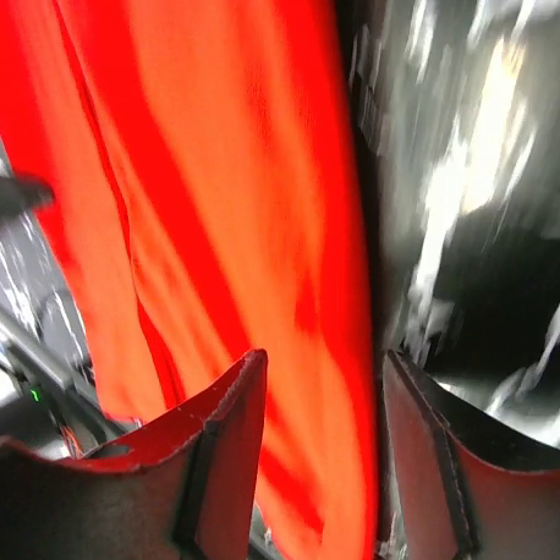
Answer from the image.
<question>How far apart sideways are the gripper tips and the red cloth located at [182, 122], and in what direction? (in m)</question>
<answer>For the red cloth located at [182, 122]: 0.049 metres to the left.</answer>
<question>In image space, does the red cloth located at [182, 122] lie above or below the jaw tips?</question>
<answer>The red cloth located at [182, 122] appears above the jaw tips in the picture.</answer>
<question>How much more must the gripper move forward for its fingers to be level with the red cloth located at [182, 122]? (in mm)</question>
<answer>73 millimetres more.</answer>
